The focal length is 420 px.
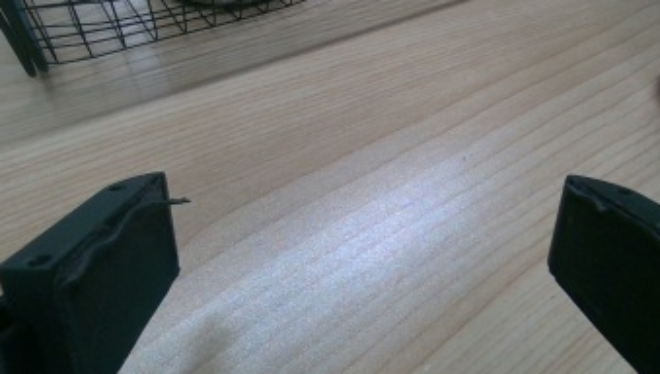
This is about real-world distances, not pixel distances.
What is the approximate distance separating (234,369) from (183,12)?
0.164 m

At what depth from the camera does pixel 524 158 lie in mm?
178

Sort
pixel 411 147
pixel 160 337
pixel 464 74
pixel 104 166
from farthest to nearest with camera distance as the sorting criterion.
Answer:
1. pixel 464 74
2. pixel 411 147
3. pixel 104 166
4. pixel 160 337

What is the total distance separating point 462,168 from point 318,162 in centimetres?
5.9

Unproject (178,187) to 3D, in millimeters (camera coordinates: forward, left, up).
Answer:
(151, 54, 0)

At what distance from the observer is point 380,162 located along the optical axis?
16.8cm

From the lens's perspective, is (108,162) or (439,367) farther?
(108,162)

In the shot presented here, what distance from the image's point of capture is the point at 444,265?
5.75 inches

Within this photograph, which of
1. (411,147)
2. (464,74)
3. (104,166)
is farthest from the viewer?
(464,74)

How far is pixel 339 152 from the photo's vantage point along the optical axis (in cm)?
16.9

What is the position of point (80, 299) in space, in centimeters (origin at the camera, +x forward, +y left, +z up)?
(6.4, 3.8, -1.7)

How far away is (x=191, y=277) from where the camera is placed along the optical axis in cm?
13.4

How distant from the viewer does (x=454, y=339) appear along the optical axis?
0.434ft

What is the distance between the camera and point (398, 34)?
0.214 meters

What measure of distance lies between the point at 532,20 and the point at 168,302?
0.234 metres

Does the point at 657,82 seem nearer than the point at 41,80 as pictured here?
No

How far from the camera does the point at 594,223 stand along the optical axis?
0.232 ft

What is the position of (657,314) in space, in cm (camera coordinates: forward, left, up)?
(6.0, -4.8, -1.9)

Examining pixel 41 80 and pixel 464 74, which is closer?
pixel 41 80

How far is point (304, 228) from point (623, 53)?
209 millimetres

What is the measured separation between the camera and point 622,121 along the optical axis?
199mm

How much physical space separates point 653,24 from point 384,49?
0.176 metres

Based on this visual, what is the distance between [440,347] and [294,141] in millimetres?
92
